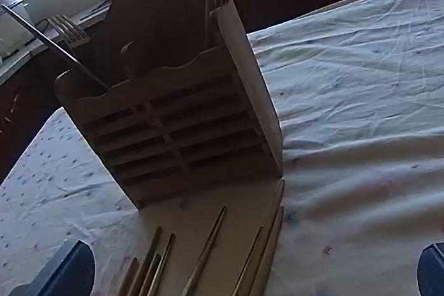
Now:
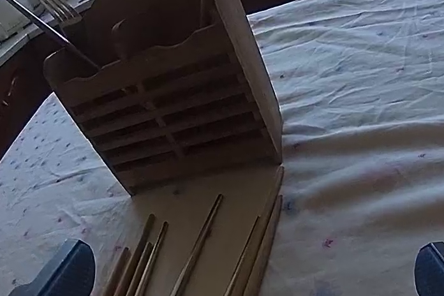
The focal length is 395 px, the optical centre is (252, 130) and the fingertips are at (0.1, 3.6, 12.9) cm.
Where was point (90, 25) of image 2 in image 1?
[98, 47]
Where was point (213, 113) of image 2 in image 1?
[217, 130]
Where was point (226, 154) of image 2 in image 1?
[230, 169]
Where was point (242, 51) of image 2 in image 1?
[243, 70]
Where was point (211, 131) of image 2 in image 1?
[215, 146]
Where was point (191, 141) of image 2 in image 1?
[196, 156]
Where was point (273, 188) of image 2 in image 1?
[274, 200]
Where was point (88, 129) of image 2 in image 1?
[98, 145]
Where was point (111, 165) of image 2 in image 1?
[119, 180]
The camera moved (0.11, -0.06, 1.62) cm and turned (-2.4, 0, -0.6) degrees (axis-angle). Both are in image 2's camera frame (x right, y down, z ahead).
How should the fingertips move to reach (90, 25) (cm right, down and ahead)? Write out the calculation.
Same point in image 1: (98, 47)
Lens distortion: too large to triangulate
Depth by eye ≈ 30.0 cm
Right of the camera ≈ -13.5 cm
Down from the camera ≈ -8.7 cm
From the fingertips = (right, down, depth) - fingertips = (-13.5, -8.7, 30.0) - (0.1, 3.6, 12.9) = (-13.6, -12.3, 17.1) cm
Would closing now pinch that exact spot? no
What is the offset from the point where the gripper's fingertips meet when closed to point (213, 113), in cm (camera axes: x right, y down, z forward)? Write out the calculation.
Same point in image 1: (217, 130)
Lens distortion: small
Without the rotation = (217, 130) rotated by (2.4, 0, 0.6) degrees = (217, 113)
Shift in x = 217 - 213 = 4 px, too small to triangulate
Depth by eye ≈ 27.4 cm
Right of the camera = (x - centre x) * depth / focal length = (213 - 252) * 27.4 / 395 = -2.7 cm
Down from the camera = (y - centre y) * depth / focal length = (113 - 130) * 27.4 / 395 = -1.2 cm
From the fingertips = (right, down, depth) - fingertips = (-2.7, -1.2, 27.4) - (0.1, 3.6, 12.9) = (-2.8, -4.8, 14.5) cm
Would closing now pinch that exact spot? no
